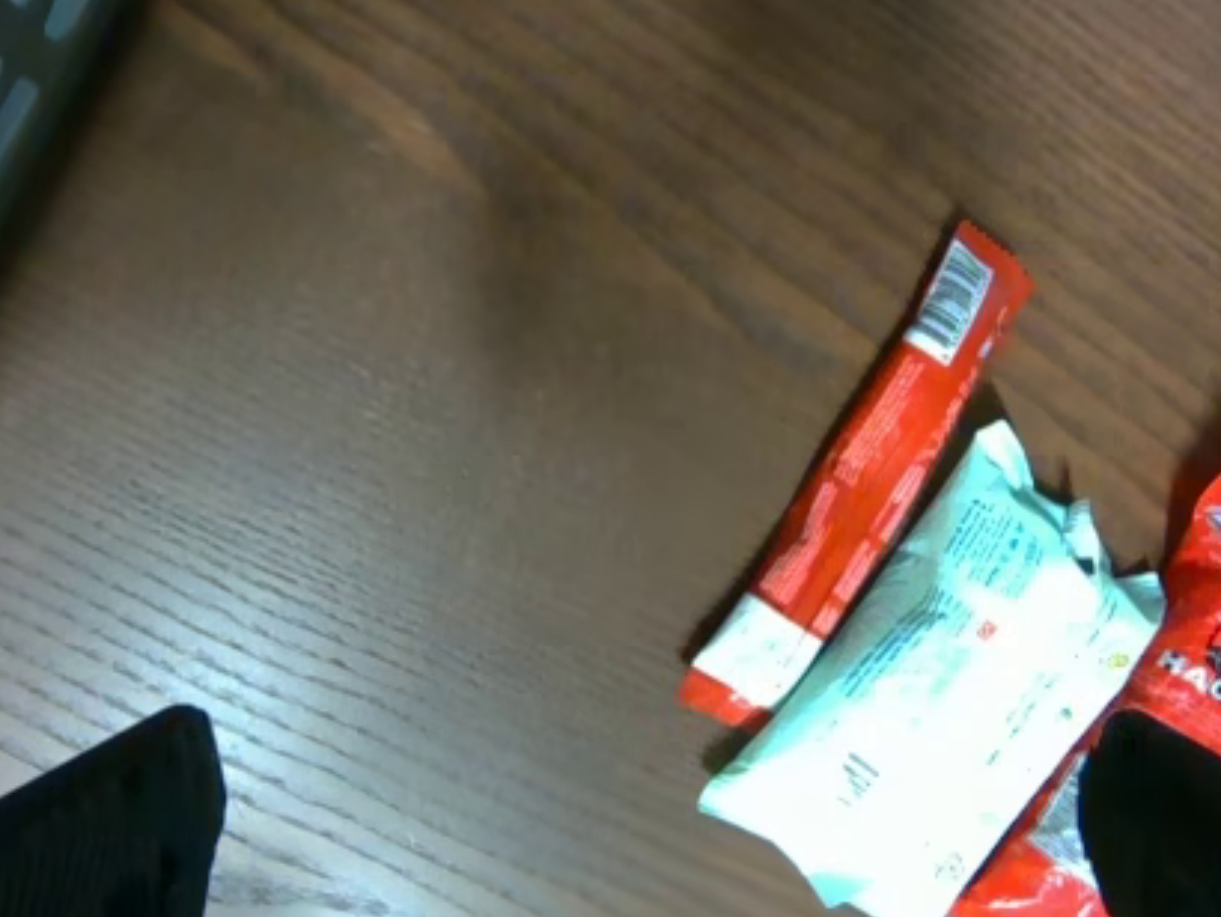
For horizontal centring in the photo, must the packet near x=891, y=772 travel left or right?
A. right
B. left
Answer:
B
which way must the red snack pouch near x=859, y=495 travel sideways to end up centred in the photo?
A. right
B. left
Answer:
B
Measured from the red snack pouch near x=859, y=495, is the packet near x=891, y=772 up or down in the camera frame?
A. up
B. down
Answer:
B
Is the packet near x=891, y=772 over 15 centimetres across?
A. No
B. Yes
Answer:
A
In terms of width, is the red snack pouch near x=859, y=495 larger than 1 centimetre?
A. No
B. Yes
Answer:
B
